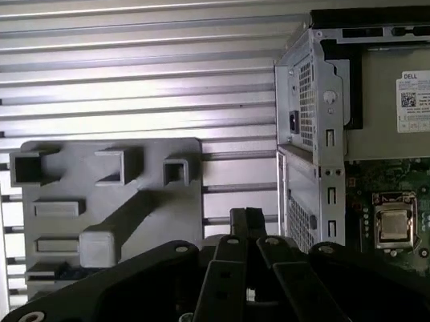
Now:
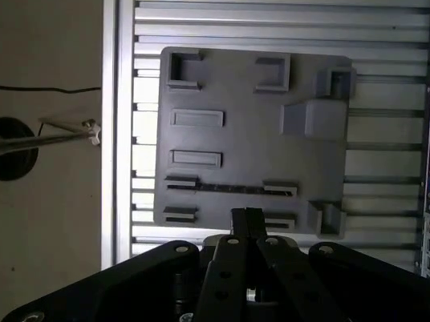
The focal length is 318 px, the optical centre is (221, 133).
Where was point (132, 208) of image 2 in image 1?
[9, 294]
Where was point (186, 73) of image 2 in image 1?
[46, 166]
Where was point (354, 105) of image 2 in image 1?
[209, 182]
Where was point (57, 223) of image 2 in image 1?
hidden
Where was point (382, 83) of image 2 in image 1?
[234, 160]
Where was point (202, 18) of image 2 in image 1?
[56, 111]
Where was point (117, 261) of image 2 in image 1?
out of view
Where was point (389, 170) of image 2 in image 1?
hidden
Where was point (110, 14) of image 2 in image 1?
out of view
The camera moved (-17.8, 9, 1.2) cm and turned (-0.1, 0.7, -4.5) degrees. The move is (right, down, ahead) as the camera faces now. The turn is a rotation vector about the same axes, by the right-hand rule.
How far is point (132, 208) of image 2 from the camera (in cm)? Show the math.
Match in image 1: (9, 294)
Lens distortion: small
With the camera's turn undone = (9, 294) rotated by (0.1, -0.7, 4.5) degrees = (-9, 277)
Parallax in x = -9 - 132 = -141 px
Pixels from centre = -9 - 221 = -230 px
Depth = (focal length × move right - pixels from centre × move ahead) / parallax = (318 × (-17.8) - (-230) × 1.2) / (-141) = (-5660.4 - (-276)) / (-141) = -5384.4 / (-141) = 38.2 cm
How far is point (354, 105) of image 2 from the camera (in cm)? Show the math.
Match in image 1: (209, 182)
Lens distortion: small
With the camera's turn undone = (209, 182) rotated by (0.1, -0.7, 4.5) degrees = (201, 180)
Parallax in x = 201 - 354 = -153 px
Pixels from centre = 201 - 221 = -20 px
Depth = (focal length × move right - pixels from centre × move ahead) / parallax = (318 × (-17.8) - (-20) × 1.2) / (-153) = (-5660.4 - (-24)) / (-153) = -5636.4 / (-153) = 36.8 cm
